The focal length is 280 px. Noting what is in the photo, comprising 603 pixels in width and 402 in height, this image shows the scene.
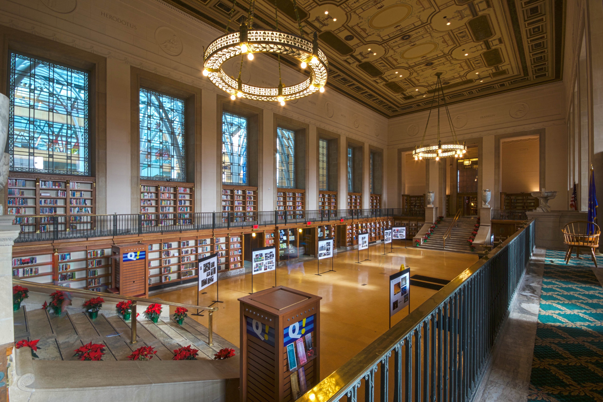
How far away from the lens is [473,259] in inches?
550

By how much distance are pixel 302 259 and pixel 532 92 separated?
18.2 metres

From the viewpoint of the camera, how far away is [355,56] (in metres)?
15.0

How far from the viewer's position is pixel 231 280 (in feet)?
35.6

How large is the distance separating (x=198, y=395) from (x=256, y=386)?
124 cm

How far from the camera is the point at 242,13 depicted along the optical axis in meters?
11.3

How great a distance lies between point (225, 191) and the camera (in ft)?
43.0

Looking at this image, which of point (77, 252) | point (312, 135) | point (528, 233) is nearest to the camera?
point (528, 233)

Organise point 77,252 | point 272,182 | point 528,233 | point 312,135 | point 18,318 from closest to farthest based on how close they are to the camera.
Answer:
point 18,318
point 528,233
point 77,252
point 272,182
point 312,135

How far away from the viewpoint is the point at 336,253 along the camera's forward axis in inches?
637

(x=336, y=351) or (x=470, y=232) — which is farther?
(x=470, y=232)

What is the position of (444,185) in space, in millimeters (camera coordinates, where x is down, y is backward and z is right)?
(-1243, -21609, 11144)

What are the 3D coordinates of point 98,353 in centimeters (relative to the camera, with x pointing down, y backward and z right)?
(220, -400, -293)

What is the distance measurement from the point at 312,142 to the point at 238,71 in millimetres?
6311

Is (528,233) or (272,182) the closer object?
(528,233)

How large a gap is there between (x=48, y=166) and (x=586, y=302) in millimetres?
12814

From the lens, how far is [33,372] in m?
2.96

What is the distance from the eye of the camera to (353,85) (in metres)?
18.3

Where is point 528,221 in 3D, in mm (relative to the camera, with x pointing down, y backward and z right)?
(625, -8391, 6850)

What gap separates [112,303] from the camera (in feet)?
20.6

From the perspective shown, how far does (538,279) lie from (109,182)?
37.7ft

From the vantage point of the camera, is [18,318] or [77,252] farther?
[77,252]

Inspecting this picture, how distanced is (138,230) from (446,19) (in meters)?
14.9
